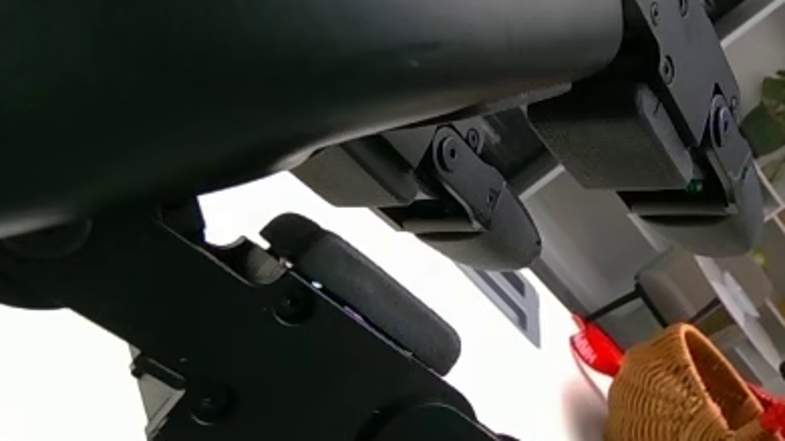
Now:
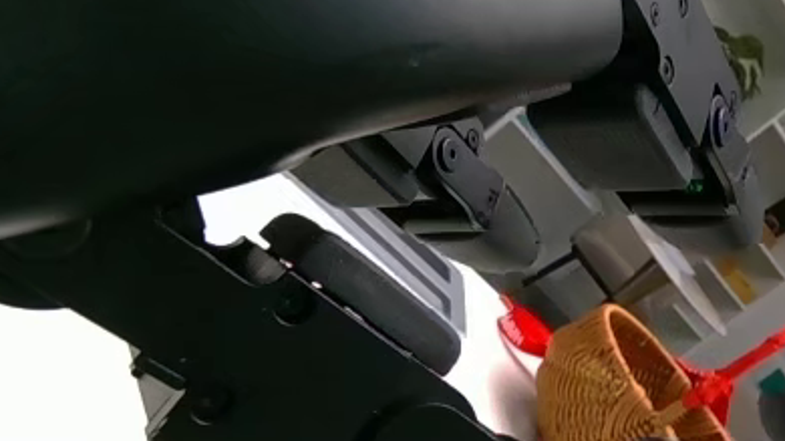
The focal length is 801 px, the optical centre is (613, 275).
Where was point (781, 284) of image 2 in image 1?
out of view
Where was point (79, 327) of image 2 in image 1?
hidden
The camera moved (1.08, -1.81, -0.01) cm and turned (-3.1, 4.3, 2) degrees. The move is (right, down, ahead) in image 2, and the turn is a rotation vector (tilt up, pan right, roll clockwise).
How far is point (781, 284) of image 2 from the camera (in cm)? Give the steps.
Same point in image 1: out of view, so can't triangulate
Depth ≈ 419.4 cm
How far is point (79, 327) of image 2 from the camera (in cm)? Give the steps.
Same point in image 1: hidden, so can't triangulate
Depth ≈ 27.6 cm
